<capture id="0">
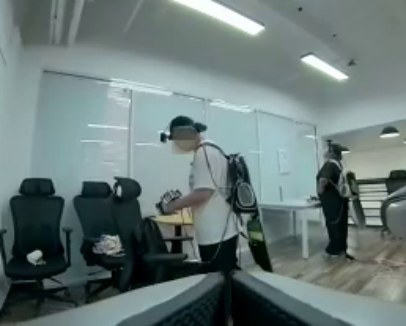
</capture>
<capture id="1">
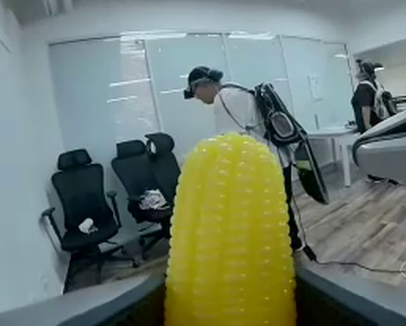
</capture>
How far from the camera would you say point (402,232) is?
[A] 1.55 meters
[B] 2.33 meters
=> A
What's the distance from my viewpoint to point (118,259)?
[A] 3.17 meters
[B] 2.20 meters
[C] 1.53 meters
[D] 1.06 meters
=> B
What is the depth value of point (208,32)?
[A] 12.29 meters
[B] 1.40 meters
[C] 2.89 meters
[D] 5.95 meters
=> C
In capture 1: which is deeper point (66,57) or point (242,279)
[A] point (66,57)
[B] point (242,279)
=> A
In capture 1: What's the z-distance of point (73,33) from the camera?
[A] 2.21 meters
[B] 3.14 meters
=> A
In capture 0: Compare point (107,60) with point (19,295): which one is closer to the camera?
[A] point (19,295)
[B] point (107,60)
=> A
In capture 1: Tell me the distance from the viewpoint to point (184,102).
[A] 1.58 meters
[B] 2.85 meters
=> B
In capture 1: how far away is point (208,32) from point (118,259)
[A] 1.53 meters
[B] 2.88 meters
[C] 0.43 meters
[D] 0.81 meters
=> B
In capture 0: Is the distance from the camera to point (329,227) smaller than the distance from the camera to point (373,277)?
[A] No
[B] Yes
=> A
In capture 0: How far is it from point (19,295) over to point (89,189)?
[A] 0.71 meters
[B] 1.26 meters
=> B
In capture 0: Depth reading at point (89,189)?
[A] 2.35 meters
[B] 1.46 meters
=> A
